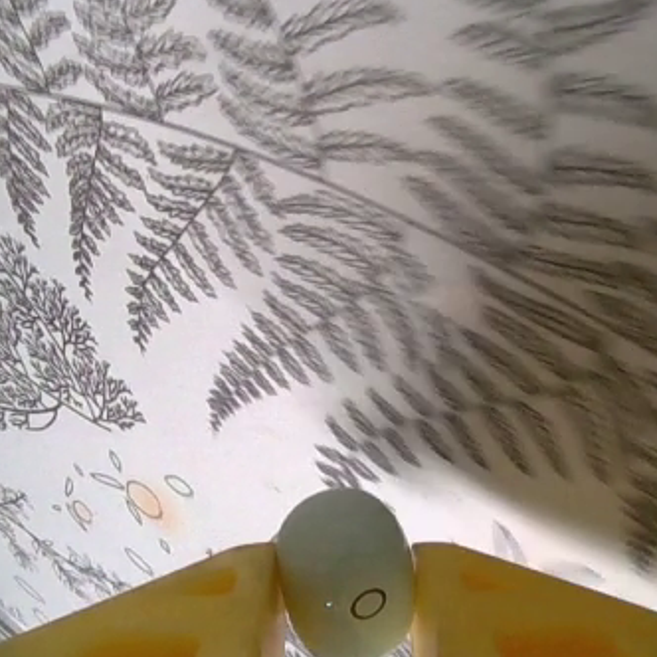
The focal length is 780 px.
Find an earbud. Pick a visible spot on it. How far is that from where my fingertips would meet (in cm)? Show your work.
Where the fingertips would meet: at (348, 578), depth ~ 9.3 cm
Earbud: at (343, 551), depth ~ 8.0 cm
Ahead = object depth - fingertip depth = 8.0 - 9.3 = -1.3 cm
Right of the fingertips ~ -0.1 cm
Down from the fingertips ~ -0.8 cm
Straight-line distance = sqrt(ahead**2 + right**2 + down**2) = sqrt((-1.3)**2 + (-0.1)**2 + (-0.8)**2) = 1.5 cm
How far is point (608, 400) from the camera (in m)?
0.086
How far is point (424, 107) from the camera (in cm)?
8.1
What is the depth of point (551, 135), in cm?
7.5
